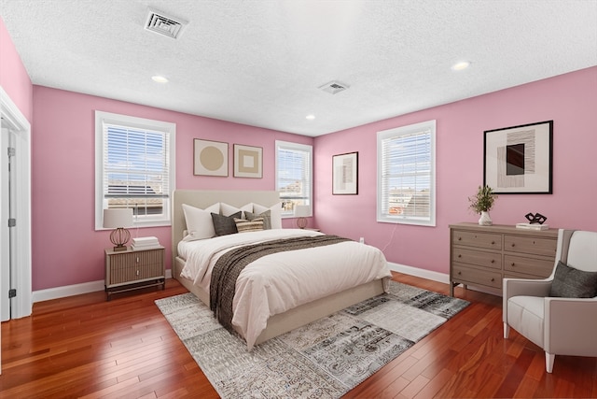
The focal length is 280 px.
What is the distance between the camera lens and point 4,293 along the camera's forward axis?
2828mm

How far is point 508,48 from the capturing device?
2.54 metres

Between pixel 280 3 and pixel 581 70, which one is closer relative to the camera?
pixel 280 3

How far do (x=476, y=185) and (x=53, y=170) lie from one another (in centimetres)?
551

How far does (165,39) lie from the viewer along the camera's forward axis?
2.42 metres

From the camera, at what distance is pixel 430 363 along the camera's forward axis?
7.02 feet

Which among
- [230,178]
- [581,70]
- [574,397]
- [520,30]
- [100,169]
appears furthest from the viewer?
[230,178]

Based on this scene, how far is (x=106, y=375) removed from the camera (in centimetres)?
202

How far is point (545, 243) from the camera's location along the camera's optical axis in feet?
9.29

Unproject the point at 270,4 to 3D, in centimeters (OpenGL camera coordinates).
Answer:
(-20, 137, -196)

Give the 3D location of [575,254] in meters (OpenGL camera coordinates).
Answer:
(2.41, -0.48, -2.43)

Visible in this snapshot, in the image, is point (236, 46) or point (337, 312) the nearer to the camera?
point (236, 46)

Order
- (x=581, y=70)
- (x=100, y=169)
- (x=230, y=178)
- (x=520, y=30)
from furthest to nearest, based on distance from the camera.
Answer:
1. (x=230, y=178)
2. (x=100, y=169)
3. (x=581, y=70)
4. (x=520, y=30)

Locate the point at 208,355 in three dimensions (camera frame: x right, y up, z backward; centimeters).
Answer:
(-73, -126, -225)

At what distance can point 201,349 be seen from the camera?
2340 millimetres

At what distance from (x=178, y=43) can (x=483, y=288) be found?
4.52 m

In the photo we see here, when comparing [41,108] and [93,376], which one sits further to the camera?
[41,108]

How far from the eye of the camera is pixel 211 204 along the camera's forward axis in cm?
453

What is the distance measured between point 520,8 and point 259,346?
3.27m

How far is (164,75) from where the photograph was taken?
10.2 feet

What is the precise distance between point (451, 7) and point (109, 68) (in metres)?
3.24

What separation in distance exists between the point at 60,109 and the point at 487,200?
5.45 m

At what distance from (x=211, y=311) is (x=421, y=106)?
4018 mm
